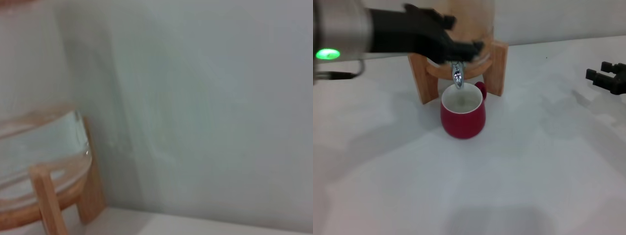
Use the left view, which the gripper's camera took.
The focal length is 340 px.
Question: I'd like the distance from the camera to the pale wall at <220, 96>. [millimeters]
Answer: That's 381 mm.

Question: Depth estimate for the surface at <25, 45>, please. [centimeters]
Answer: The camera is 31.7 cm from the surface at <25, 45>.

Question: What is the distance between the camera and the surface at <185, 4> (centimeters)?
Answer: I'd estimate 36.4 cm.

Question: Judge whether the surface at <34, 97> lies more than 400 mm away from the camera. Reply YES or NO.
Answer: NO

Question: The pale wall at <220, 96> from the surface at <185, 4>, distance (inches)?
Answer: Just about 4.2 in.

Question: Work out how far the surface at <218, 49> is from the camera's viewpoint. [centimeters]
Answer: 36.4 cm or so.

